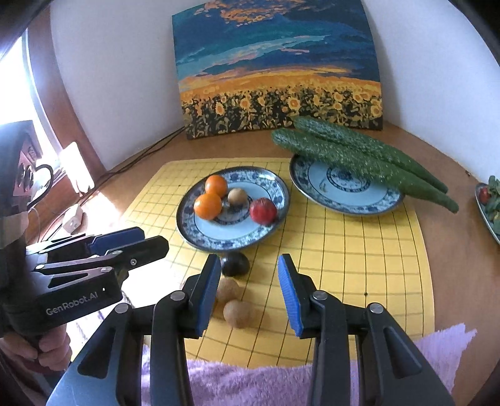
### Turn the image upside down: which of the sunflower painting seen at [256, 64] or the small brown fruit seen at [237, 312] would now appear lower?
The sunflower painting.

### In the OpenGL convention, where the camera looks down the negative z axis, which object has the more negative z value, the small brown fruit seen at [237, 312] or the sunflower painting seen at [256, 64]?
The sunflower painting.

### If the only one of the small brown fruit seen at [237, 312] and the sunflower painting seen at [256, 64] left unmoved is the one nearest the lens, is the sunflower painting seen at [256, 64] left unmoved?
No.

